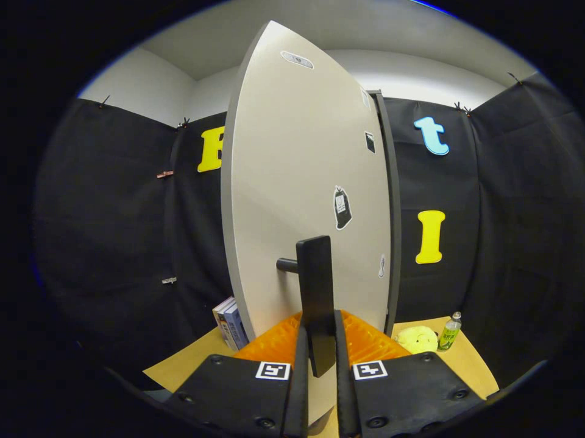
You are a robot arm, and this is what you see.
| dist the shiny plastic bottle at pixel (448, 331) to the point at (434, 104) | 1.31 metres |
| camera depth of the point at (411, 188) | 0.83 metres |
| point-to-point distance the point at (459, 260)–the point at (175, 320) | 1.69 metres |
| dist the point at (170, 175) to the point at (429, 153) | 1.48 metres |
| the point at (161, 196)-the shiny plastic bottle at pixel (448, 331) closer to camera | the shiny plastic bottle at pixel (448, 331) |
